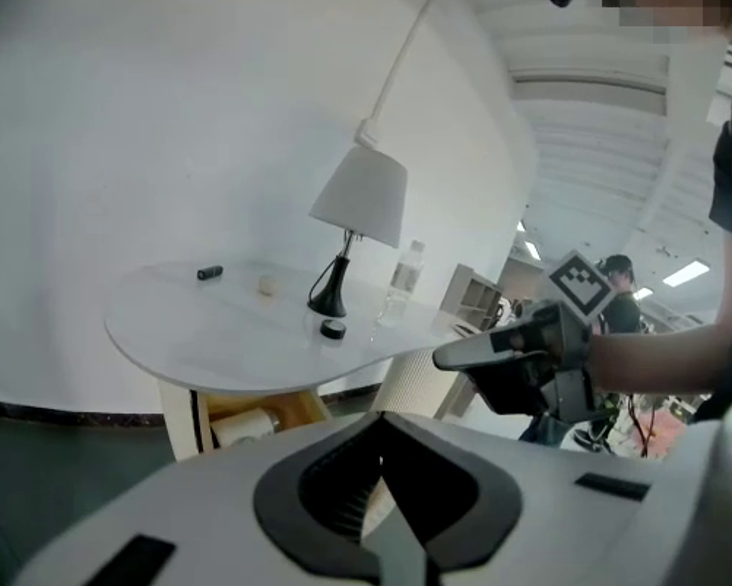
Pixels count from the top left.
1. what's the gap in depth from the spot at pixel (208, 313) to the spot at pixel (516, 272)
With the spot at pixel (208, 313) set to zero depth, the spot at pixel (516, 272) sits at 4719 mm.
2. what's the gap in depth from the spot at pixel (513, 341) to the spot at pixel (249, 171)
With the spot at pixel (513, 341) set to zero depth, the spot at pixel (249, 171) sits at 475 mm.
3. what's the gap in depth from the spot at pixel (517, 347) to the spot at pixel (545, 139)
With the spot at pixel (517, 347) set to zero depth, the spot at pixel (545, 139) sits at 1598 mm.
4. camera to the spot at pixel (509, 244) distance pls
From the viewpoint of this photo, the spot at pixel (509, 244) is 2176 mm away.
